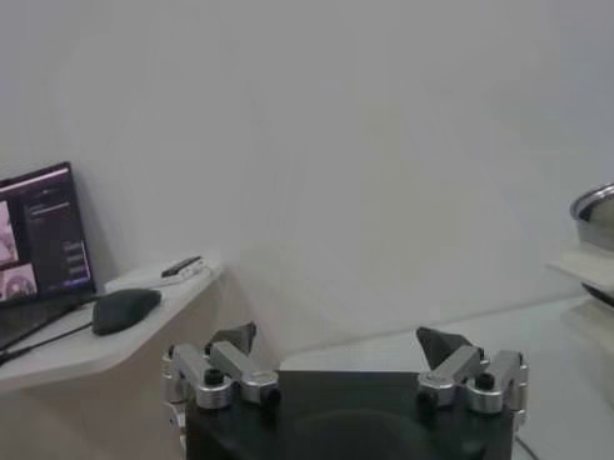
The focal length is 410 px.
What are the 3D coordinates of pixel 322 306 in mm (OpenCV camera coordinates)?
(28, 141, 753)

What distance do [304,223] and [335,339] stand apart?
0.224m

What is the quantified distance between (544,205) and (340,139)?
34.9 centimetres

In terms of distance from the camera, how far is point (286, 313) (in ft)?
2.522

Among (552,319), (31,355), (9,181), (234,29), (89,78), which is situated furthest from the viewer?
(9,181)

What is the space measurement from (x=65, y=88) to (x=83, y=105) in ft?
0.148

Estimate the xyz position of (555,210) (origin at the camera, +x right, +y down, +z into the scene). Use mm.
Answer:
(403, -31, 647)

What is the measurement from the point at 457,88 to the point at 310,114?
23.8 cm

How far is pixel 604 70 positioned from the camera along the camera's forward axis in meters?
0.595

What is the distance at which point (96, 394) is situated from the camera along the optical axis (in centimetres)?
89.0

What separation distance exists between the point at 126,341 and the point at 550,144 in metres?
0.664

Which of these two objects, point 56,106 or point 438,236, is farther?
point 56,106

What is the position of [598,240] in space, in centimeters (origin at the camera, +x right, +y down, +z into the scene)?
(25.9, 0.9, 35.3)

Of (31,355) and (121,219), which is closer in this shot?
(31,355)

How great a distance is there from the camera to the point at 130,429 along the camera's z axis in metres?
0.890

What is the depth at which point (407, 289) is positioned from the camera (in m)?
0.716

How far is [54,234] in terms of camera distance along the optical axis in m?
0.796

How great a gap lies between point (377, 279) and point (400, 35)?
402 millimetres

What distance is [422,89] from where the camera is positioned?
0.649 meters

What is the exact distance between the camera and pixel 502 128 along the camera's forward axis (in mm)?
638

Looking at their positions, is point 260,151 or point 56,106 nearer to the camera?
point 260,151

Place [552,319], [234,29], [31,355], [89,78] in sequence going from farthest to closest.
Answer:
[89,78], [234,29], [552,319], [31,355]

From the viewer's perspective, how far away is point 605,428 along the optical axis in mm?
405
